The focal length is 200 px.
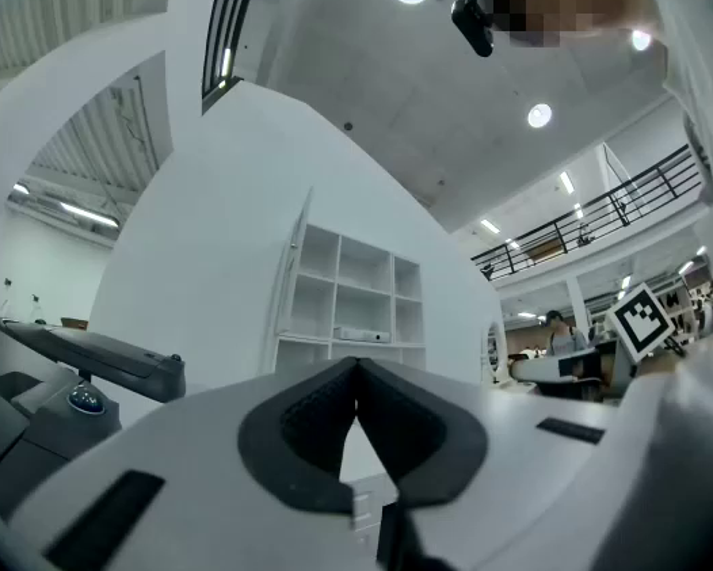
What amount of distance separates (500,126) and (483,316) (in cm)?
458.7

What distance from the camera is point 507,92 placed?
8.685ft

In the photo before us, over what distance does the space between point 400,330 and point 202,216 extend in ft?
5.209

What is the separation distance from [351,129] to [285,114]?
3.404 m

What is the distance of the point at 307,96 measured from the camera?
3.499 m

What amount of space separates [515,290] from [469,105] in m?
4.373

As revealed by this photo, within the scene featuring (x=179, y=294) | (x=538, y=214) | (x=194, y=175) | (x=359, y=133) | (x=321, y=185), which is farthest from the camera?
(x=538, y=214)

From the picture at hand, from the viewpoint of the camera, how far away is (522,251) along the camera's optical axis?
4528 mm

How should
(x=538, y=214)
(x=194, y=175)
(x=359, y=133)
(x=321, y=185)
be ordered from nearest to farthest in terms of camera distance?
(x=194, y=175)
(x=321, y=185)
(x=359, y=133)
(x=538, y=214)

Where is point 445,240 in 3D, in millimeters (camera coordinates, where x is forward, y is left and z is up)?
(2383, -1104, 538)

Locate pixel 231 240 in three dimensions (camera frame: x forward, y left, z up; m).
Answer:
(1.114, 0.770, 0.260)

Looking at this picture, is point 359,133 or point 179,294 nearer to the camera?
point 179,294

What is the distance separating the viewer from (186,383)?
0.825 m

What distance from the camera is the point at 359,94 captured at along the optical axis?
3405 millimetres

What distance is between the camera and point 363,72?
9.642 ft

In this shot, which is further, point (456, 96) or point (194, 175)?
point (456, 96)

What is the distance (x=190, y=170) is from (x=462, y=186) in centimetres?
634.9

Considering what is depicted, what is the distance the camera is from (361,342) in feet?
3.716

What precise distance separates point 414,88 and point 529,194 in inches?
167.94

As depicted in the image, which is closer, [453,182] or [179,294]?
[179,294]

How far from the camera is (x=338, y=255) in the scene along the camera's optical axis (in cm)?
118.7

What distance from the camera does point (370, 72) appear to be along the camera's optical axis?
2.931 m

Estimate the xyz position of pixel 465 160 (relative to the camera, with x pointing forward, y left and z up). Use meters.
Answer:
(4.470, -2.944, 3.244)
